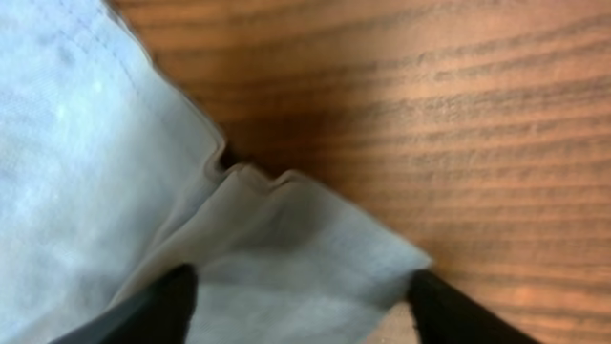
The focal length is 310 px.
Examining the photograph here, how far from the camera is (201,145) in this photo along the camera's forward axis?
0.10 m

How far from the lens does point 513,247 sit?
9.4 cm

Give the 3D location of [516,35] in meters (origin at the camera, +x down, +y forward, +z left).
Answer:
(-0.038, 0.084, -0.057)

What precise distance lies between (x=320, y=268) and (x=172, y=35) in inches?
3.35

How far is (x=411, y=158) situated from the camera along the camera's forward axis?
9.3cm

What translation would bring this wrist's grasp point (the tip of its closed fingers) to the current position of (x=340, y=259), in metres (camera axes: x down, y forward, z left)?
(-0.007, 0.000, -0.011)

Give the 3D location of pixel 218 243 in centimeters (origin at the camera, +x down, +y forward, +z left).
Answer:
(2.2, 9.7, 2.8)

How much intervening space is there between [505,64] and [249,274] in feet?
0.32

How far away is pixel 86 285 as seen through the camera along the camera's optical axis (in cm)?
10.6

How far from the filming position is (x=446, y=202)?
94 mm

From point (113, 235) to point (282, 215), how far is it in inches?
2.28

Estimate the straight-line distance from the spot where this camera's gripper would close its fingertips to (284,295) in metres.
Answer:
0.01

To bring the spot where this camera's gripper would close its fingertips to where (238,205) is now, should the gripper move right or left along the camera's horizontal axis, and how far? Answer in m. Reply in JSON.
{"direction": "left", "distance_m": 0.020}

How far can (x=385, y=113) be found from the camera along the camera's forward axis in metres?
0.09

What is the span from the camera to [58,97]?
0.10 m

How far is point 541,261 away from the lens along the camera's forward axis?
9.4 centimetres

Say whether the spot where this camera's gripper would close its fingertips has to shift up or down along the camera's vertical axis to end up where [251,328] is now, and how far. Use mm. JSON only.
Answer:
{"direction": "down", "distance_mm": 20}

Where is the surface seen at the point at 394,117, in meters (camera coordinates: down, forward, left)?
(-0.016, 0.091, -0.026)

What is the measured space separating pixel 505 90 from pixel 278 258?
8.3 centimetres

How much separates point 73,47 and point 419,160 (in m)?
0.11

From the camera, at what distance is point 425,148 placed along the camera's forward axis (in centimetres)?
9.2

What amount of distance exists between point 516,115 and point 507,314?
0.06 meters
